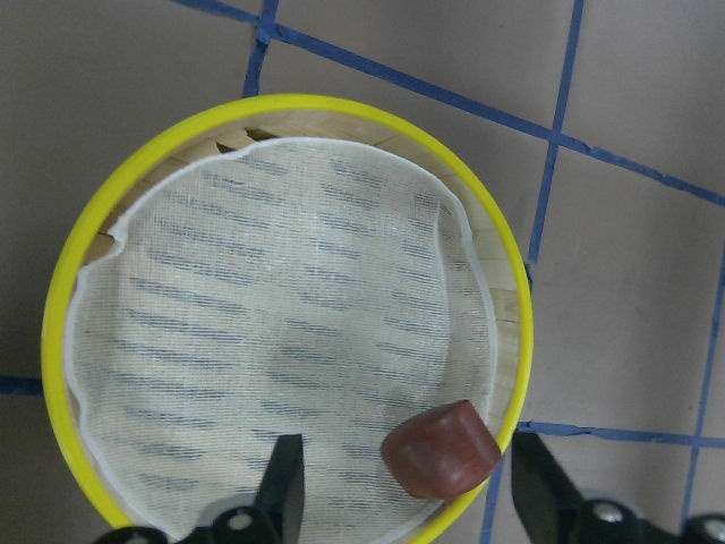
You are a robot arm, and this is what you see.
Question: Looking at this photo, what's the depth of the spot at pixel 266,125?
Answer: ~8.8 in

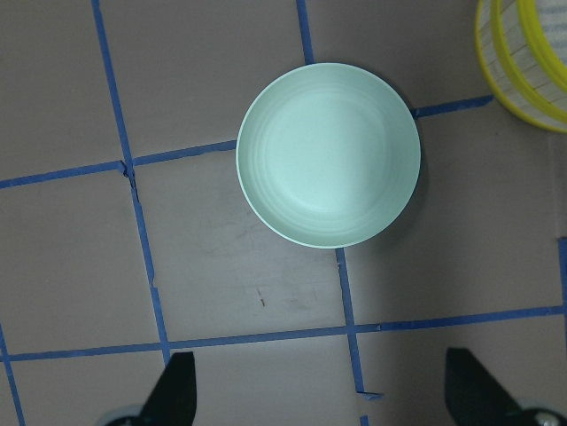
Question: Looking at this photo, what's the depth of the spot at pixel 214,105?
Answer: ~19.0 in

